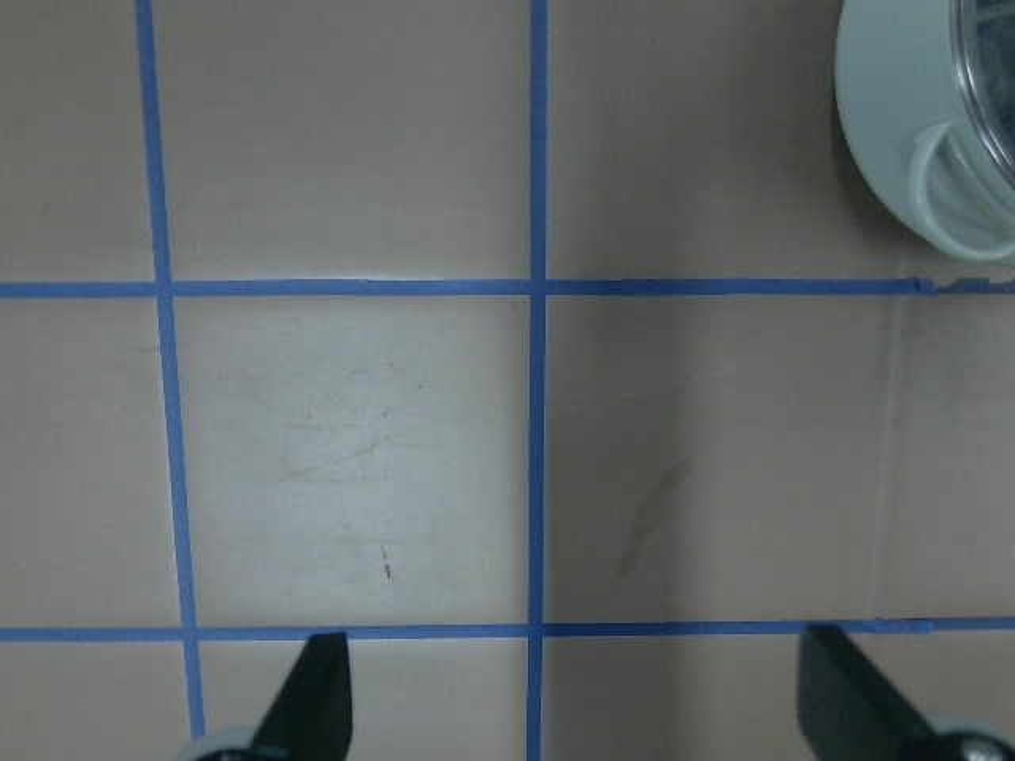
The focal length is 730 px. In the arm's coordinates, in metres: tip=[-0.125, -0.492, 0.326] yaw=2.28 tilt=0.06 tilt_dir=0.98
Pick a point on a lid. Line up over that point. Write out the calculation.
Lid: pixel (985, 72)
Going straight down, the gripper lands at: (523, 391)
Offset right in the image ≈ 0.217 m
Offset up in the image ≈ 0.170 m
Image right, in the arm's axes = (cos(yaw), sin(yaw)) = (cos(2.28), sin(2.28)) = (-0.651, 0.759)
Image up, in the arm's axes = (-sin(yaw), cos(yaw)) = (-0.759, -0.651)
Move = offset right × image right + offset up × image up = 0.217 × (-0.651, 0.759) + 0.170 × (-0.759, -0.651) = (-0.270, 0.054) m
Target = tip + move = (-0.125, -0.492) + (-0.270, 0.054) = (-0.395, -0.438) m
Distance to move = √((-0.270)² + 0.054²) = 0.275 m
Lined up to begin with (within 0.02 m)? 0.275 ≥ 0.02, so no
